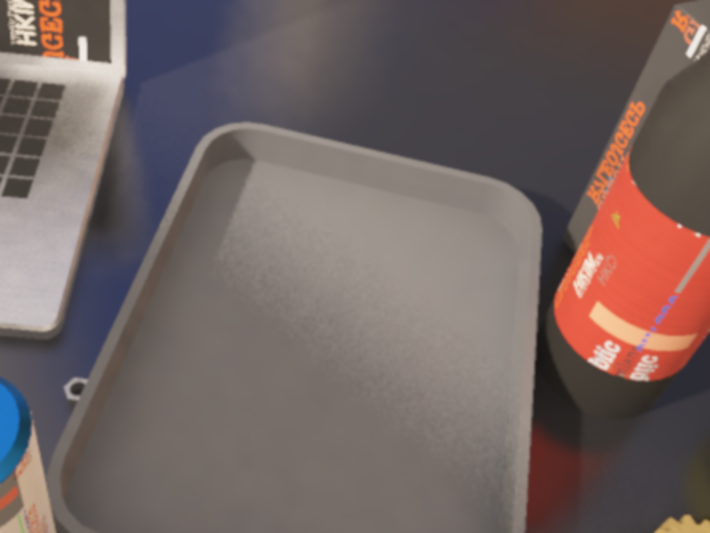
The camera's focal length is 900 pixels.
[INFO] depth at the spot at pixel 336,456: 47.6 cm
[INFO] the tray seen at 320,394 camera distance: 49.8 cm
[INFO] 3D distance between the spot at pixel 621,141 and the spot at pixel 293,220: 20.3 cm
